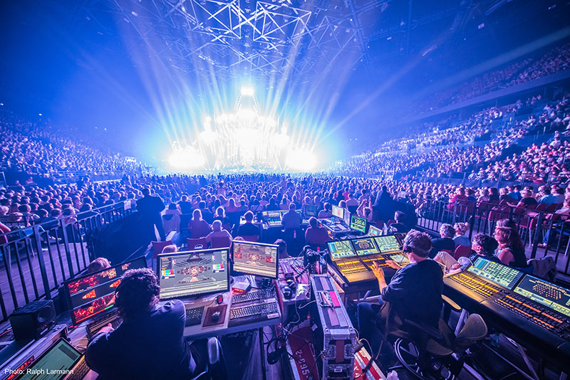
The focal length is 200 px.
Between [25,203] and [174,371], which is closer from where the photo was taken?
[174,371]

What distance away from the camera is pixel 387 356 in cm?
338

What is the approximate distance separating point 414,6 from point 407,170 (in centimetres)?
1386

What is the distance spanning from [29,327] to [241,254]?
94.0 inches

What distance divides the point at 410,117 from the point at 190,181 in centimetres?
3171

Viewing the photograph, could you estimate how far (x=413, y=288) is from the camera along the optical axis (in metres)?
2.60

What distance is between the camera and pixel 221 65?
21922 millimetres

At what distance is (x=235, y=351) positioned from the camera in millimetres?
3617

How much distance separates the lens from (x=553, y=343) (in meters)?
2.14

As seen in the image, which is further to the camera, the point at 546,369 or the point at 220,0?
the point at 220,0

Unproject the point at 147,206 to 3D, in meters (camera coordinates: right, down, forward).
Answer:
(-4.99, 0.61, 7.32)

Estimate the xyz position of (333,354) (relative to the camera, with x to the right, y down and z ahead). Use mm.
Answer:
(569, 1952, 2379)

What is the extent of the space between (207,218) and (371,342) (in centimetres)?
610

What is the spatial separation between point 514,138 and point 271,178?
21.0 metres

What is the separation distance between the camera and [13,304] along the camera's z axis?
366 centimetres

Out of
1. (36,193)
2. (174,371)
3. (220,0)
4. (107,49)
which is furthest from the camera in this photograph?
(107,49)

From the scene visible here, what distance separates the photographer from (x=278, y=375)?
3.14m

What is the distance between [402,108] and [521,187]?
26219 millimetres

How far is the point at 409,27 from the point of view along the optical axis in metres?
16.9

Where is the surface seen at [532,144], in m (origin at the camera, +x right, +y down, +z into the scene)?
(17.64, -3.22, 14.32)

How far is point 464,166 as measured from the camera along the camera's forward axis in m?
16.8

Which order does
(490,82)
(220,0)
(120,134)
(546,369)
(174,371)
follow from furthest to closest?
(120,134) > (490,82) > (220,0) > (546,369) > (174,371)

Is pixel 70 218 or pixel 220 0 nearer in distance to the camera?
pixel 70 218
